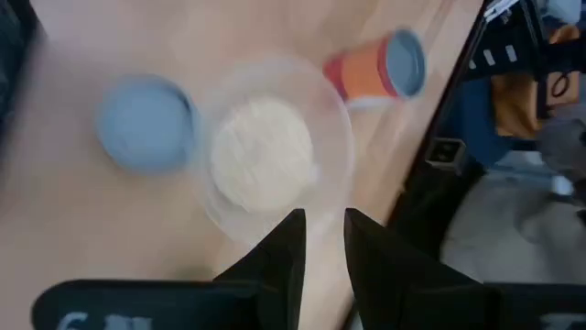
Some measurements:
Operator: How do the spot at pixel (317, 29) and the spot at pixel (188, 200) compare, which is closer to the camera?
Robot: spot at pixel (188, 200)
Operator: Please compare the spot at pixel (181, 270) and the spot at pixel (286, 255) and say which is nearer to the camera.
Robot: spot at pixel (286, 255)
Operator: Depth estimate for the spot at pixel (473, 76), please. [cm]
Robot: 79.6
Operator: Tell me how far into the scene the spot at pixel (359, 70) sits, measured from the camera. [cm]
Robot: 28.6
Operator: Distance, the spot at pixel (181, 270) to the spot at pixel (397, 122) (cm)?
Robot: 32.7
